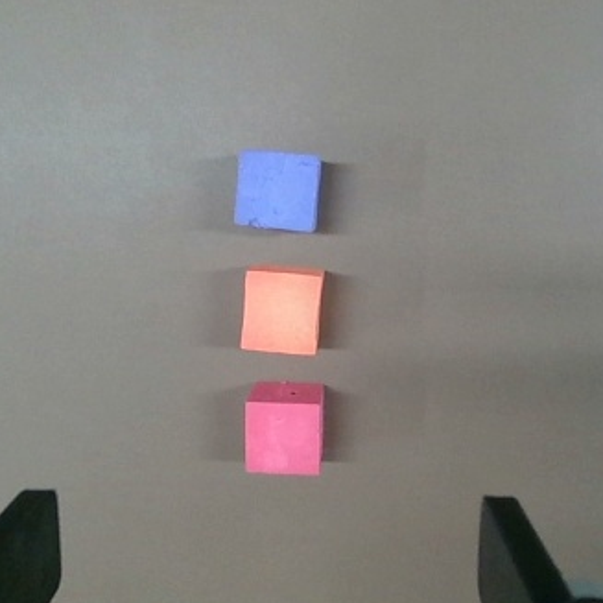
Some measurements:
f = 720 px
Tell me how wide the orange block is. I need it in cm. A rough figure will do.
roughly 6 cm
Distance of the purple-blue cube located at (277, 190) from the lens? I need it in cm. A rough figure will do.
roughly 55 cm
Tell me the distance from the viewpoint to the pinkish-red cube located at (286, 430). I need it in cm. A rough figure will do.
roughly 57 cm
